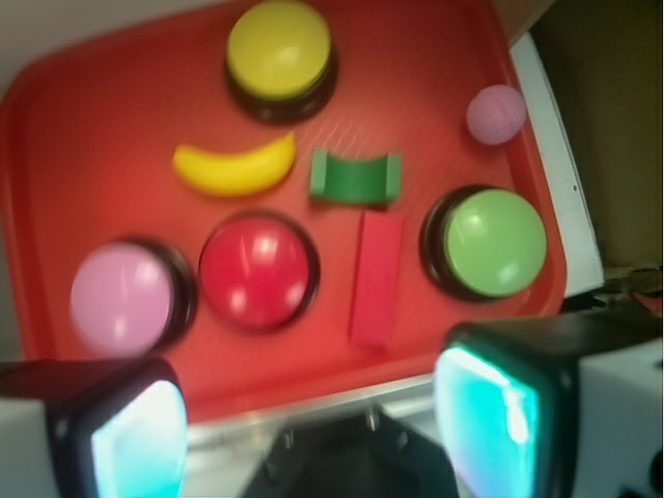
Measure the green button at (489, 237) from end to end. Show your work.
Actual size ≈ 7.1 cm
Edges: (458, 206), (532, 280)
Size in the image = √((532 - 458)² + (280 - 206)²) = 105 px
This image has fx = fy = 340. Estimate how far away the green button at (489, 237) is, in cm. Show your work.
Distance from the camera = focal length · actual size / size in the image = 340 · 7.1 / 105 = 23.0 cm
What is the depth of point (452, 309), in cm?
25.5
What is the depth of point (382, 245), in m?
0.249
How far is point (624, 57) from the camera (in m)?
0.215
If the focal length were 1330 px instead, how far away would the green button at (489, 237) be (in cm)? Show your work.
Distance from the camera = focal length · actual size / size in the image = 1330 · 7.1 / 105 = 89.9 cm
